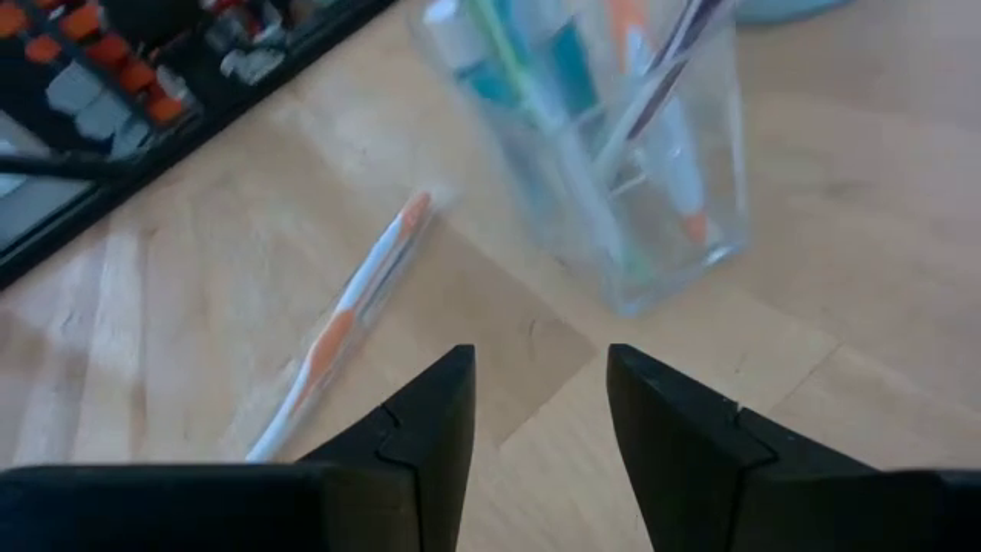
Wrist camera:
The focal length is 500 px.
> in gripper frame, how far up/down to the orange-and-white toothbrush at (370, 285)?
0.031 metres down.
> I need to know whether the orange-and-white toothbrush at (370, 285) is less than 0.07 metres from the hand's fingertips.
Nope.
